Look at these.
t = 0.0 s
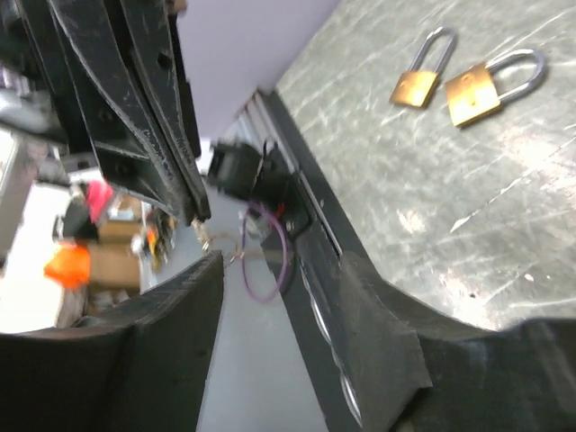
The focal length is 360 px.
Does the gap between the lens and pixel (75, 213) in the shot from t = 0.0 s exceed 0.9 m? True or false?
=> true
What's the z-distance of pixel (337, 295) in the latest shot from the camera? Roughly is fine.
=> about 0.48 m
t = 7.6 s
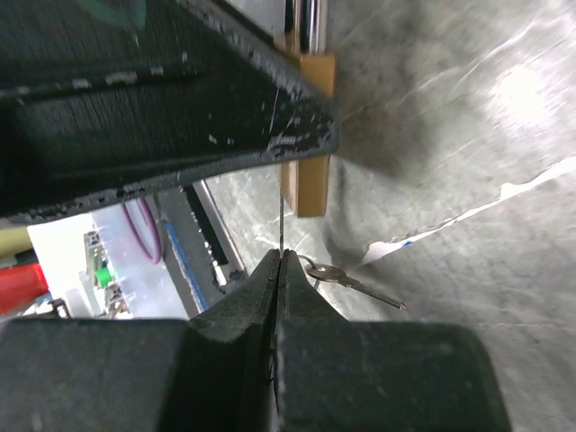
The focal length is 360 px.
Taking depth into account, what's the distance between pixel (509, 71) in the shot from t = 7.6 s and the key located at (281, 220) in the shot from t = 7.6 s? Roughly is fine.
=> about 0.12 m
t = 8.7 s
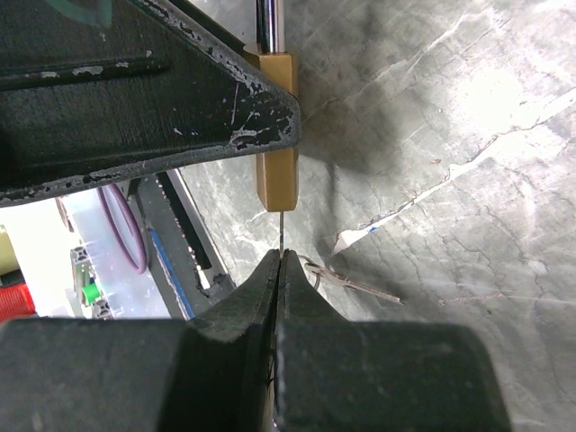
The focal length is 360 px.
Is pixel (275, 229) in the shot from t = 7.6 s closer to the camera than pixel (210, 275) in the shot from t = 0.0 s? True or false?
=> false
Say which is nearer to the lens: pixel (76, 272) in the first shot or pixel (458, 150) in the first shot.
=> pixel (458, 150) in the first shot
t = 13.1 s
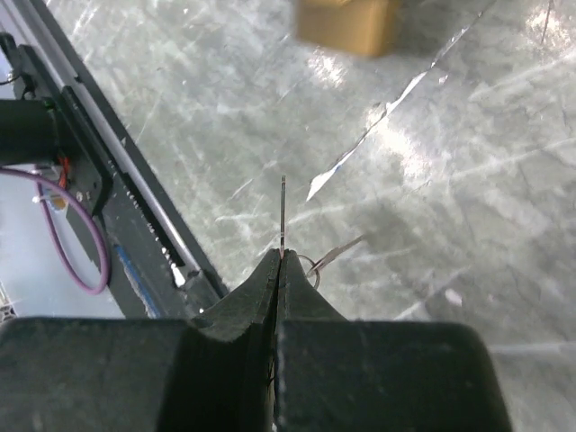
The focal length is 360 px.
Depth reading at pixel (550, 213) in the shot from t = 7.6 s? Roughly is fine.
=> about 0.09 m
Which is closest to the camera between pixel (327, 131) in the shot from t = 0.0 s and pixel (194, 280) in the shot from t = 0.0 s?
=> pixel (194, 280) in the shot from t = 0.0 s
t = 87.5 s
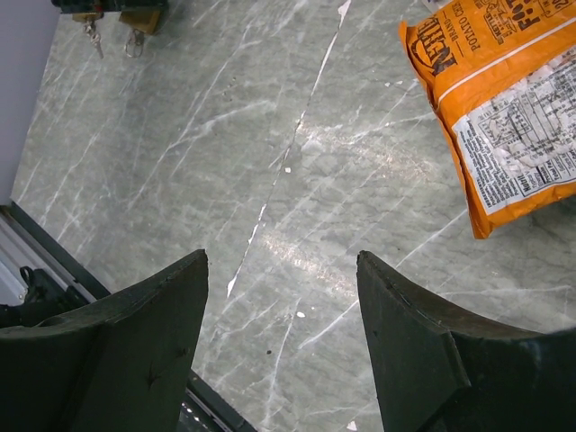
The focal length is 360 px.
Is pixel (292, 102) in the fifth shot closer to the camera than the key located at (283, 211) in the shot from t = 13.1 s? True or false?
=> false
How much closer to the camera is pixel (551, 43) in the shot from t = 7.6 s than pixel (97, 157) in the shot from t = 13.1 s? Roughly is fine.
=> 0.25 m
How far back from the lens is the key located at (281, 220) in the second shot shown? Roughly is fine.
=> about 0.18 m
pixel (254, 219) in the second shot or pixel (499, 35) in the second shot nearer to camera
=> pixel (499, 35) in the second shot
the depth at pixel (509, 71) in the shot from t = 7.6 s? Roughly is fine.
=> about 0.09 m
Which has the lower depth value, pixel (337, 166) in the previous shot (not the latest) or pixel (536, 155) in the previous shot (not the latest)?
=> pixel (536, 155) in the previous shot (not the latest)
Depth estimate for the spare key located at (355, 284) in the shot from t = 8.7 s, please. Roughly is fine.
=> about 0.15 m
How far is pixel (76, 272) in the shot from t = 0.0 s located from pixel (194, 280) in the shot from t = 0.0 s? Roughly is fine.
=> about 2.42 m
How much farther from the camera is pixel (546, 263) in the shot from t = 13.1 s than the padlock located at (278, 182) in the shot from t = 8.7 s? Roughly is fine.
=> 0.03 m
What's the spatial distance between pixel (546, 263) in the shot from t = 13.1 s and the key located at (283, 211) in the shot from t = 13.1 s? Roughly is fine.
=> about 0.13 m
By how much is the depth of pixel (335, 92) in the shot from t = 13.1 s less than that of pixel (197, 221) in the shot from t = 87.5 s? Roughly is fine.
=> 0.23 m
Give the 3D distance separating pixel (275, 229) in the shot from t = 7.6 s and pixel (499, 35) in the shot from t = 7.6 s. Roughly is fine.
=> about 0.13 m
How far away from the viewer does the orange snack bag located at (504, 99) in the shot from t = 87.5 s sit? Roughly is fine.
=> about 0.21 m
